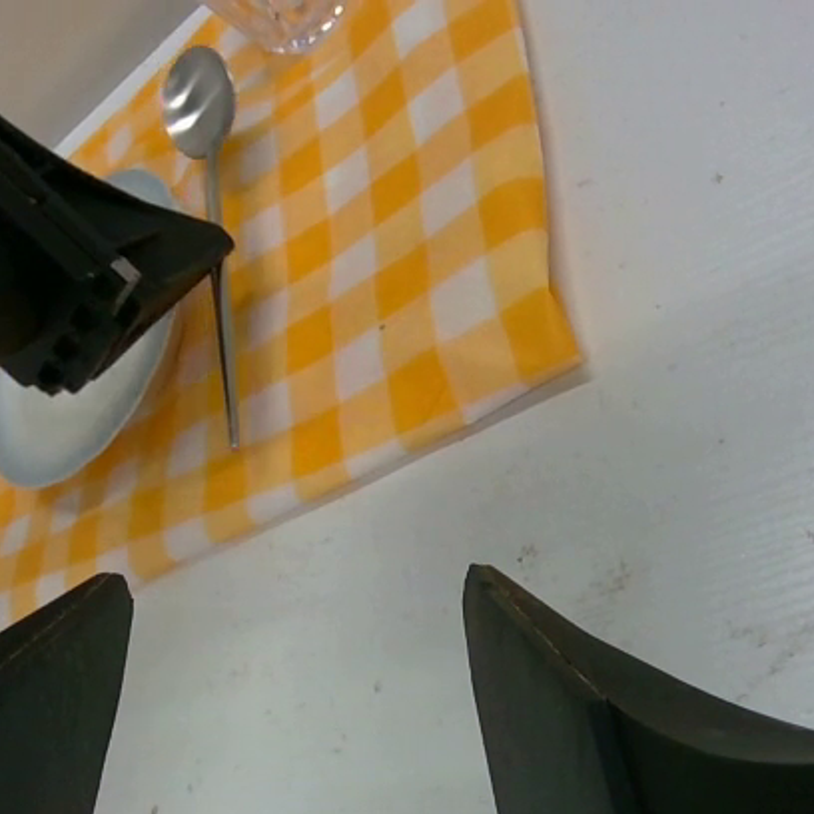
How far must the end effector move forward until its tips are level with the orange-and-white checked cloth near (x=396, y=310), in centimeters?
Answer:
17cm
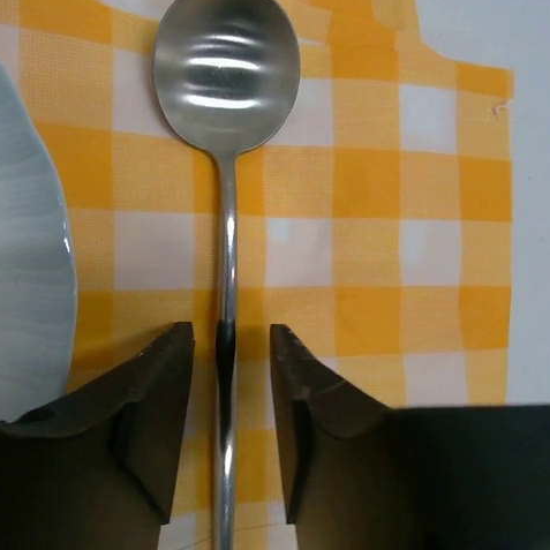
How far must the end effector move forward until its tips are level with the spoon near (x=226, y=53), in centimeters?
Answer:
6cm
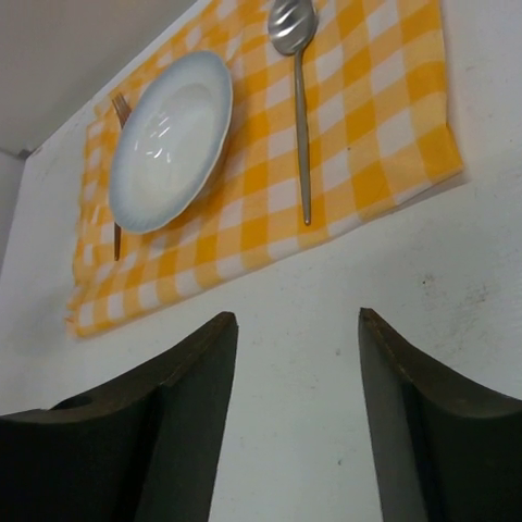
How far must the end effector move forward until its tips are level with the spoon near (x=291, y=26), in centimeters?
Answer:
29cm
